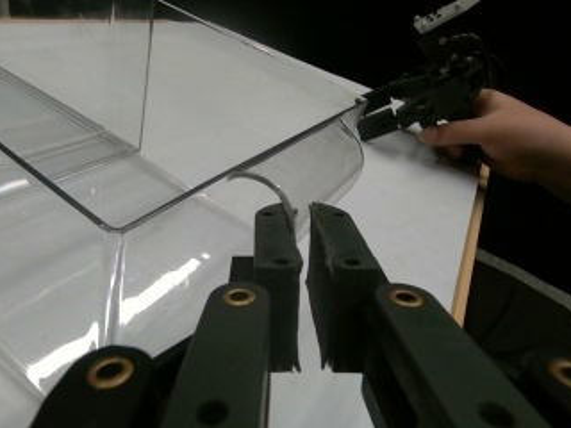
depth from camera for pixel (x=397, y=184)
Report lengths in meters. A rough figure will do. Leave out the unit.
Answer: 0.36
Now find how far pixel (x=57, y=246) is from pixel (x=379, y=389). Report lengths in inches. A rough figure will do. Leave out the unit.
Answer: 7
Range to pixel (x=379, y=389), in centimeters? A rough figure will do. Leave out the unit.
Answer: 7
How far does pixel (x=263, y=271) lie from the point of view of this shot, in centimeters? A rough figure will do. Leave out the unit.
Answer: 8
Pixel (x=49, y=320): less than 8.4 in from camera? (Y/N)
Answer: Y
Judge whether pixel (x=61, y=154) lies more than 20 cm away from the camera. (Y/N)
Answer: Y
